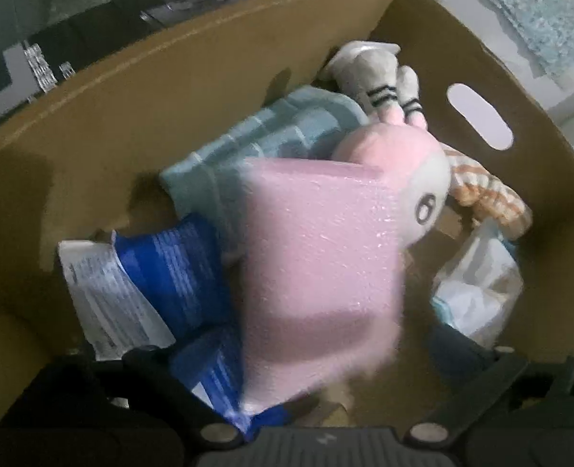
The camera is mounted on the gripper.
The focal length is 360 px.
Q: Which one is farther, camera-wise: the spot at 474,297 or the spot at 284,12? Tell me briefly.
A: Probably the spot at 474,297.
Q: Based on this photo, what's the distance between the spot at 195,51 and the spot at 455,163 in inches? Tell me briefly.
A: Best guess: 8.9 in.
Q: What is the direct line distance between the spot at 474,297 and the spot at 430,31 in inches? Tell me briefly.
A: Roughly 9.1 in in a straight line.
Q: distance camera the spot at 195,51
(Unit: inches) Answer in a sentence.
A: It's roughly 5.9 in from the lens.
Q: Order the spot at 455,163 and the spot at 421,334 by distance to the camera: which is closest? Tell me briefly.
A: Looks like the spot at 421,334.
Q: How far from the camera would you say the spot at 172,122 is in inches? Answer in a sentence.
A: I'd say 7.2 in.
